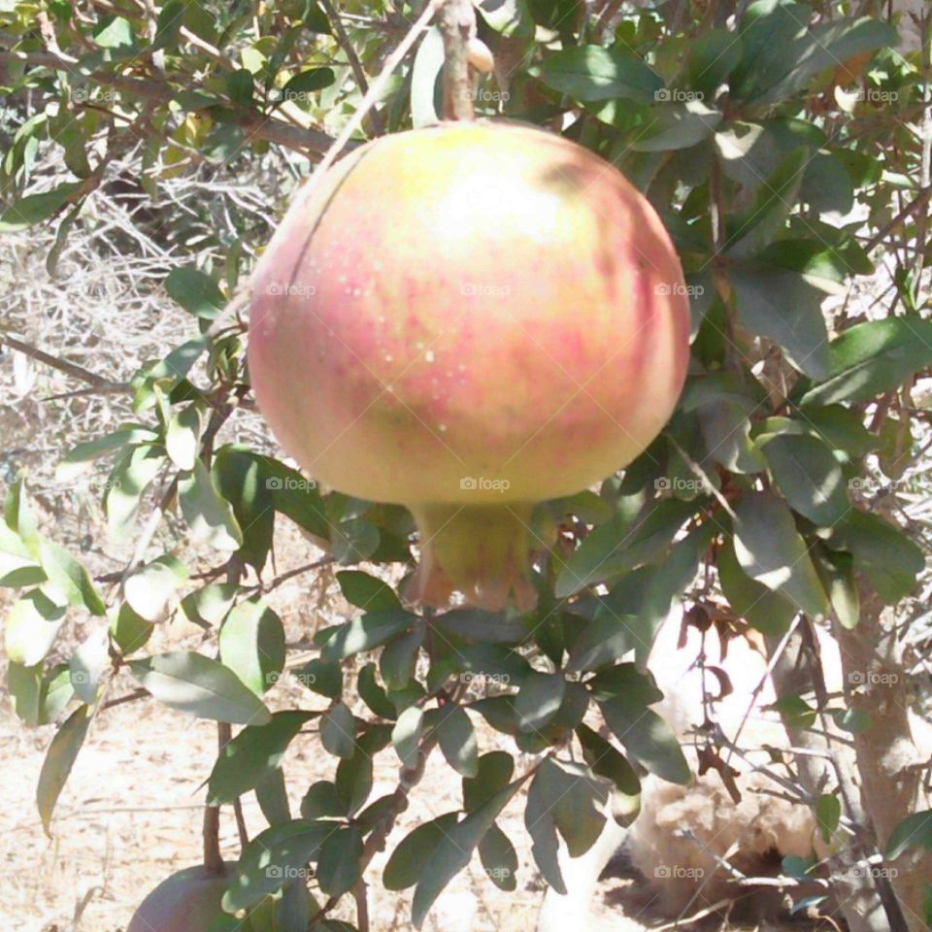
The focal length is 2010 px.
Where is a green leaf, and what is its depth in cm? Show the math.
Pixel: (815, 54)
Edge pixels: (745, 93), (888, 23)
Size in the image = √((888 − 745)² + (93 − 23)²) = 159 px
Physical size ≈ 4.4 cm
Depth = focal length × physical size / size in the image = 2010 × 4.4 / 159 = 55.6 cm
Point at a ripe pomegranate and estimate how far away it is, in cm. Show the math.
Pixel: (470, 339)
Edge pixels: (435, 603), (497, 125)
Size in the image = √((497 − 435)² + (603 − 125)²) = 482 px
Physical size ≈ 9.5 cm
Depth = focal length × physical size / size in the image = 2010 × 9.5 / 482 = 39.6 cm
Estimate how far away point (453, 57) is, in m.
0.423
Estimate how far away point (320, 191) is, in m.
0.417
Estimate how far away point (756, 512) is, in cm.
54.7
